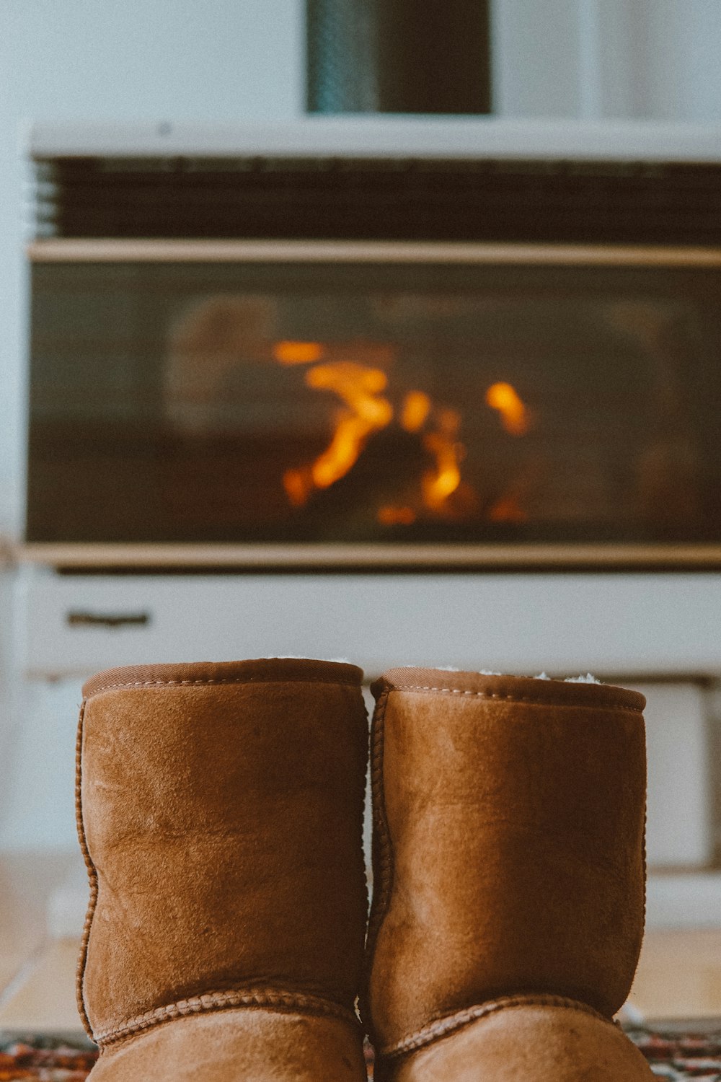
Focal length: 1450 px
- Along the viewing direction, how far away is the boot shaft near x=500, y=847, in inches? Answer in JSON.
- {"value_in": 27.8}
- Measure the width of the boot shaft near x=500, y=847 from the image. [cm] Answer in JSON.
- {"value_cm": 13.4}
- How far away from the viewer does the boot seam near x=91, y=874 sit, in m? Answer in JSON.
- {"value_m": 0.746}
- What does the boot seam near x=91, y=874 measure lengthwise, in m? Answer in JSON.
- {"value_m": 0.173}
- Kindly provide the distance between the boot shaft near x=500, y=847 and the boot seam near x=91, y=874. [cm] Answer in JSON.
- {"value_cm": 21.2}
